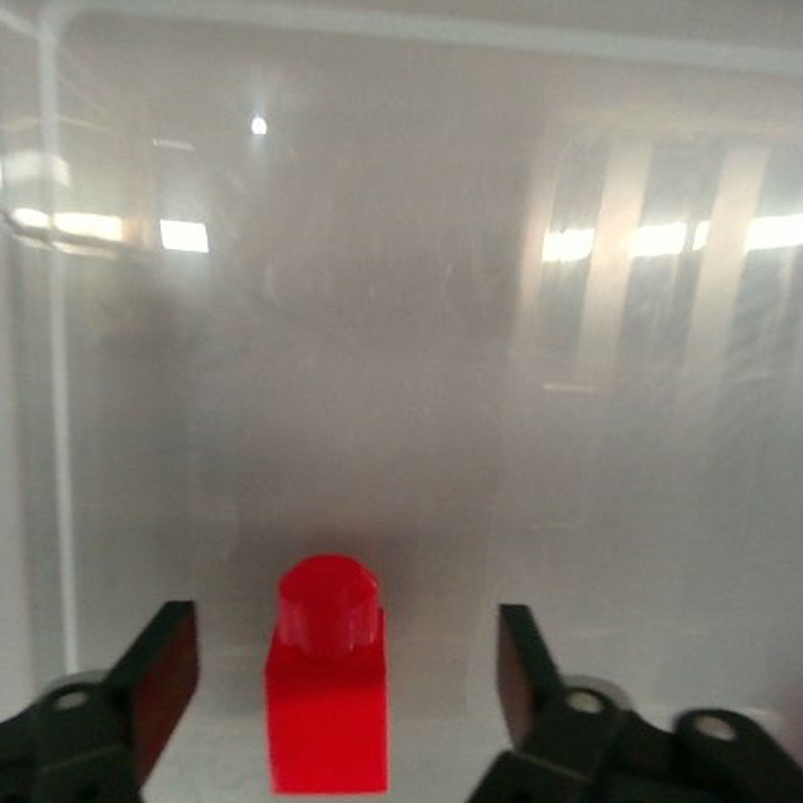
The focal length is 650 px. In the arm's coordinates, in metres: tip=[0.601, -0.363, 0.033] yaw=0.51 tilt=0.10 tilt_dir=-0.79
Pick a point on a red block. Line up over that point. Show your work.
Red block: pixel (330, 703)
Going straight down, the gripper lands at: (345, 653)
Error right in the image ≈ -0.004 m
Error up in the image ≈ -0.008 m
Image right, in the arm's axes = (cos(yaw), sin(yaw)) = (cos(0.51), sin(0.51)) = (0.873, 0.488)
Image up, in the arm's axes = (-sin(yaw), cos(yaw)) = (-0.488, 0.873)
Move = error right × image right + error up × image up = -0.004 × (0.873, 0.488) + (-0.008) × (-0.488, 0.873) = (0.000, -0.009) m
New position = tip + move = (0.601, -0.363) + (0.000, -0.009) = (0.601, -0.372) m
Length of the move = √(0.000² + (-0.009)²) = 0.009 m
Already lined up (within 0.02 m)? 0.009 < 0.02, so yes
